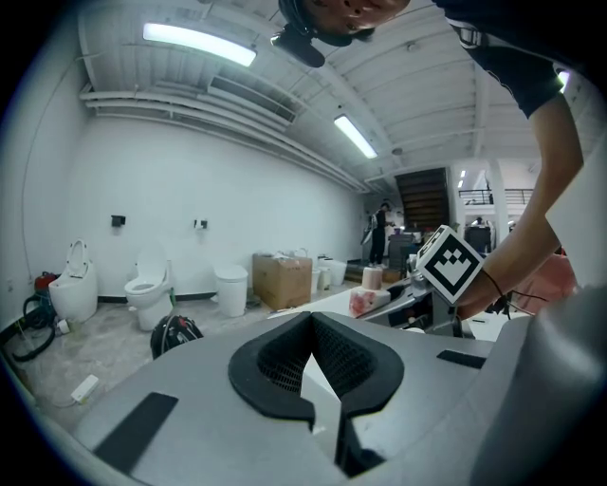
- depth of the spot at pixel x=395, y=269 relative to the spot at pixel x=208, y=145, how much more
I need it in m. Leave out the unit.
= 1.4
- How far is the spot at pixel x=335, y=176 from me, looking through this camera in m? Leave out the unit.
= 3.5
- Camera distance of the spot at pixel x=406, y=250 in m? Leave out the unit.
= 2.7
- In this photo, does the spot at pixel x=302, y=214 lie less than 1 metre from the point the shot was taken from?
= no
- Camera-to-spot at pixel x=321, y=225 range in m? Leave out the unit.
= 3.3
